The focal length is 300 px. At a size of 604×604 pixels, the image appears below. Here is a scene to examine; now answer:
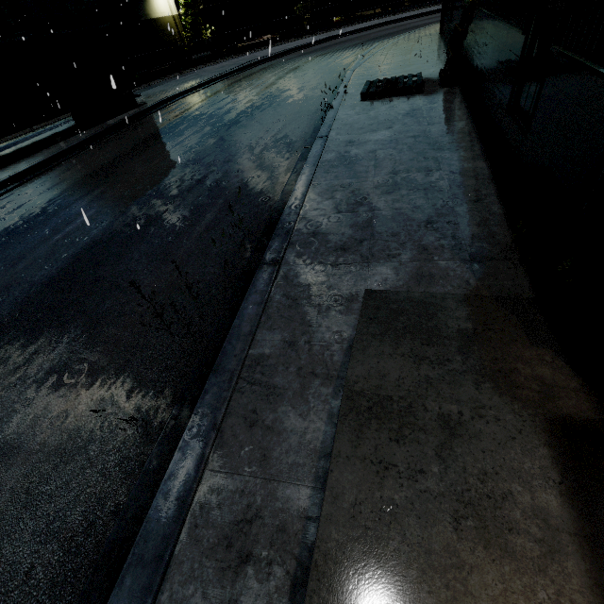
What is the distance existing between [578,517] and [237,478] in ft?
7.40

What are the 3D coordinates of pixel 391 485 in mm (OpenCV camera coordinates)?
(603, 1241, 2041)

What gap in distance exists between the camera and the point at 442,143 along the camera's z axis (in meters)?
6.54

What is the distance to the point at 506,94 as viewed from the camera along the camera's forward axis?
17.5 feet

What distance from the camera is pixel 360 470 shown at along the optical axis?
2137 millimetres

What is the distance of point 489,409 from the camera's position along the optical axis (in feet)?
7.49

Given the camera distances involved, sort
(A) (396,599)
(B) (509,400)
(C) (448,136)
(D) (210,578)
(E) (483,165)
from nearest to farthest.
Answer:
1. (A) (396,599)
2. (D) (210,578)
3. (B) (509,400)
4. (E) (483,165)
5. (C) (448,136)

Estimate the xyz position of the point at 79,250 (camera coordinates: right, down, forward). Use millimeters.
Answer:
(-4749, -1099, 6453)

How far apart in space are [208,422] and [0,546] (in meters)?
2.04

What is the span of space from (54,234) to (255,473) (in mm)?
7999

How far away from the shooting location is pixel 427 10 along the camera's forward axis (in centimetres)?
3186

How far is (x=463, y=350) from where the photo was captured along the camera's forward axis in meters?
2.77

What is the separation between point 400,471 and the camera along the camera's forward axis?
2090 mm

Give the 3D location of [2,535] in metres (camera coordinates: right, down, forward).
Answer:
(-2.68, 2.09, 2.70)

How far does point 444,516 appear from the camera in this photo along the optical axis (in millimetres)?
1878

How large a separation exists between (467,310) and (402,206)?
247 cm

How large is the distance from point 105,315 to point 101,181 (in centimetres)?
724

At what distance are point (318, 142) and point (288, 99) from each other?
7.64 m

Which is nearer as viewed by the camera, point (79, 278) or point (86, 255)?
point (79, 278)

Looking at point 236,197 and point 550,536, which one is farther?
point 236,197

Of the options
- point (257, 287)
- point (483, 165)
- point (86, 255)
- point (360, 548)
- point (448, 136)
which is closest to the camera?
point (360, 548)

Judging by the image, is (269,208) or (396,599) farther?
(269,208)

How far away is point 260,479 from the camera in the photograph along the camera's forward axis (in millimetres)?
2418
